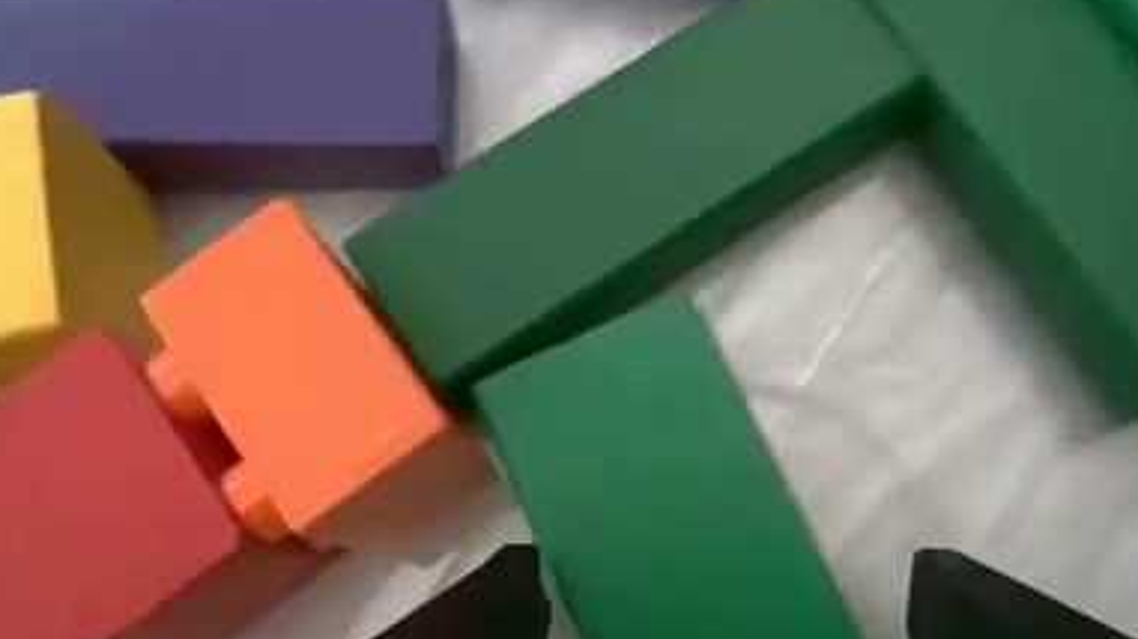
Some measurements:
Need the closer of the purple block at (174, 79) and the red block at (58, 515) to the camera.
the red block
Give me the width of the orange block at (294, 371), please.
0.021 m
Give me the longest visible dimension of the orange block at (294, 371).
0.043 m
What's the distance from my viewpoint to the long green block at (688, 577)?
0.115 m
